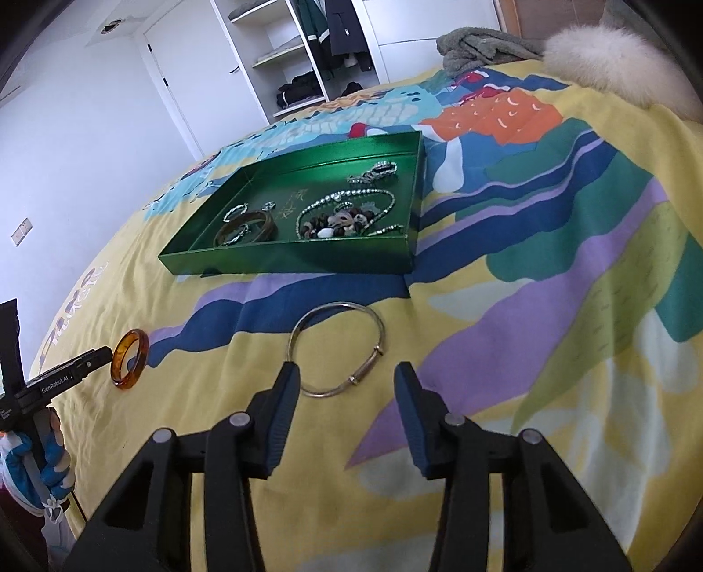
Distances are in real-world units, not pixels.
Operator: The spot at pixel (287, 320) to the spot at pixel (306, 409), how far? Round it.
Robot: Approx. 7 cm.
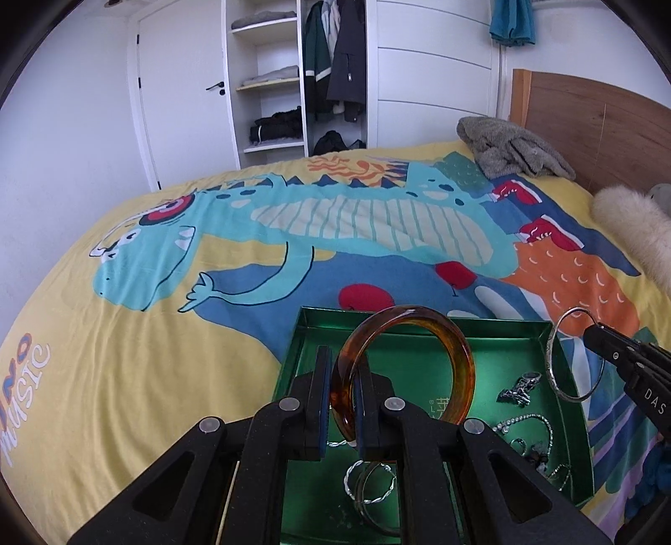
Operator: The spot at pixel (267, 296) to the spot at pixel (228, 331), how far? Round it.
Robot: Approx. 7 cm.
